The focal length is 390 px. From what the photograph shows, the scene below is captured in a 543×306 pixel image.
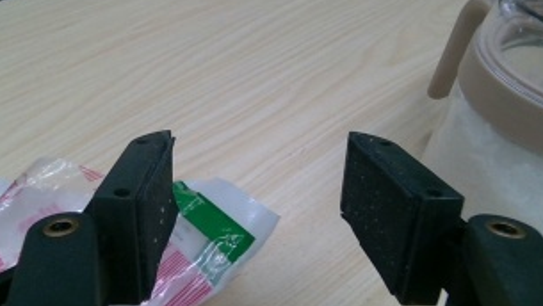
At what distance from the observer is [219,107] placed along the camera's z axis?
10.52 inches

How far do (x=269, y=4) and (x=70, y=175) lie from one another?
26.4 cm

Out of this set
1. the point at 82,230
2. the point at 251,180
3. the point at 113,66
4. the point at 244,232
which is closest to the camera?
the point at 82,230

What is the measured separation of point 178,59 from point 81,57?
0.086 m

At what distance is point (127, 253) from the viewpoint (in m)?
0.073

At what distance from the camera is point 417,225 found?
3.03 inches

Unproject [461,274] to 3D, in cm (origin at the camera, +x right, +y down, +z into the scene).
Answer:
(3.5, 2.3, 7.4)

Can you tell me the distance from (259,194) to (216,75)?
11.8cm

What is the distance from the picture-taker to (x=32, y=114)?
0.863ft

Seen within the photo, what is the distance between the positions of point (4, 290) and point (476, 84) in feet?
0.496

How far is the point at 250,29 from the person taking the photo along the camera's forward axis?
0.338 m

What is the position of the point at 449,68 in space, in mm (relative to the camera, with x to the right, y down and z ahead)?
(94, -45, 217)

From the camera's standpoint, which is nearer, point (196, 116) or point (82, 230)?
point (82, 230)

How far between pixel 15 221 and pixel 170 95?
14.6 cm

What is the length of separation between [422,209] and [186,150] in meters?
0.183

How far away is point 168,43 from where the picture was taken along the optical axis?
32.5 centimetres

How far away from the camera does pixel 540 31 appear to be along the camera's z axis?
164 millimetres

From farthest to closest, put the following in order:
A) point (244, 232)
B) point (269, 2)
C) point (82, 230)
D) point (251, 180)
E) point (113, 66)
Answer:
point (269, 2), point (113, 66), point (251, 180), point (244, 232), point (82, 230)

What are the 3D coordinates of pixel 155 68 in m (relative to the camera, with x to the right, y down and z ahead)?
(-0.092, -0.067, 0.300)

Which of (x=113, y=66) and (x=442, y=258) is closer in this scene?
(x=442, y=258)

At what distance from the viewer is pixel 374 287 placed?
0.591ft

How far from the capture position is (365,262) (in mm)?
189

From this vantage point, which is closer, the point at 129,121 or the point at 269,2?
the point at 129,121
